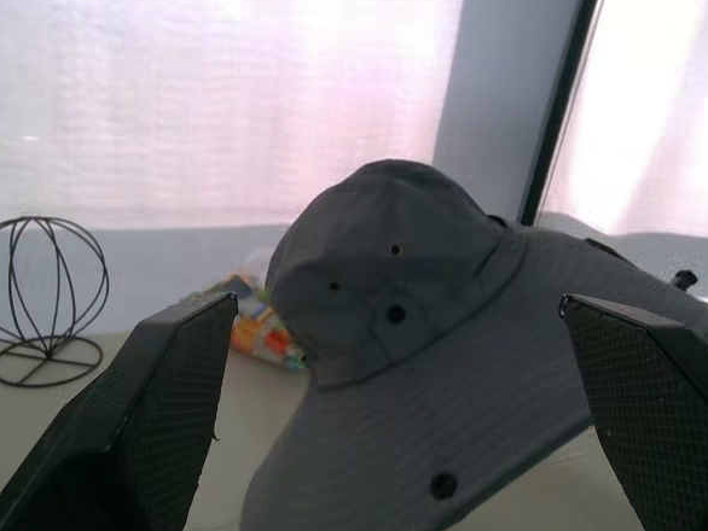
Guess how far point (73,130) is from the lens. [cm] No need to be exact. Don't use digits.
Seventy-three centimetres
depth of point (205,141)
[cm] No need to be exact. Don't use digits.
Eighty-one centimetres
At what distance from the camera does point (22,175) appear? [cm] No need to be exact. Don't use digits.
Seventy-two centimetres
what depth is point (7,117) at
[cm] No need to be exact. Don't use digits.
Sixty-nine centimetres
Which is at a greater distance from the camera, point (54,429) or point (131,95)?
Point (131,95)
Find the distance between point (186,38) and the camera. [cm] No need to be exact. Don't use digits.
Seventy-four centimetres
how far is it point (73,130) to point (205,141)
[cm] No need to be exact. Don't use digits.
Twenty centimetres
